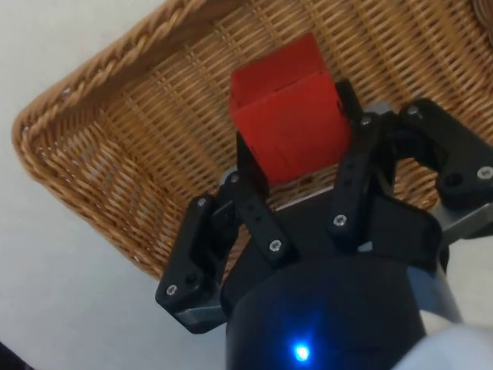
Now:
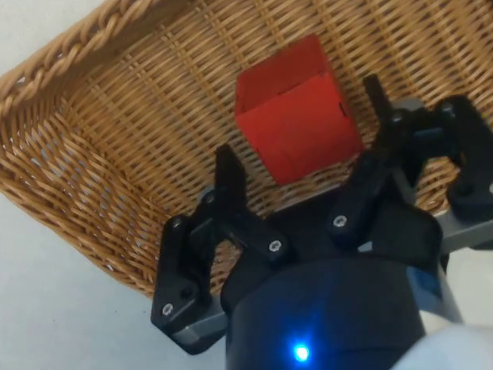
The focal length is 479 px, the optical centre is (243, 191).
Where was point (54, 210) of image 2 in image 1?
[90, 205]
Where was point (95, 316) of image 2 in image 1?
[124, 312]
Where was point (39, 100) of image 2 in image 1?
[80, 109]
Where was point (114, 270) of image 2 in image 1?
[140, 261]
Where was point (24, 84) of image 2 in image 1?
[69, 93]
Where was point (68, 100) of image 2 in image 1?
[105, 110]
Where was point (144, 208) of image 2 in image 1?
[168, 207]
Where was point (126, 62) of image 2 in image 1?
[155, 78]
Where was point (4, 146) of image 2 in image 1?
[49, 148]
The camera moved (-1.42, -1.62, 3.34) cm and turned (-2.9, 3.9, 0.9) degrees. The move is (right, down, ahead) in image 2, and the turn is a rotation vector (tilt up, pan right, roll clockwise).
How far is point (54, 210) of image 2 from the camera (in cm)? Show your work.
Same point in image 1: (90, 205)
Lens distortion: small
Corrected for the turn = (90, 205) rotated by (2.9, -3.9, -0.9) degrees = (53, 184)
Shift in y = 184 - 210 = -26 px
Pixels from centre = 184 - 191 = -7 px
Depth = (focal length · move down - pixels from centre · move ahead) / shift = (479 · (-1.62) - (-7) · 3.34) / (-26) = (-775.98 - (-23.38)) / (-26) = -752.6 / (-26) = 28.9 cm
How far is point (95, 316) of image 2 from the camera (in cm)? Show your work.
Same point in image 1: (124, 312)
Lens distortion: small
Corrected for the turn = (124, 312) rotated by (2.9, -3.9, -0.9) degrees = (92, 291)
Shift in y = 291 - 316 = -25 px
Pixels from centre = 291 - 191 = 100 px
Depth = (focal length · move down - pixels from centre · move ahead) / shift = (479 · (-1.62) - 100 · 3.34) / (-25) = (-775.98 - 334) / (-25) = -1109.98 / (-25) = 44.4 cm
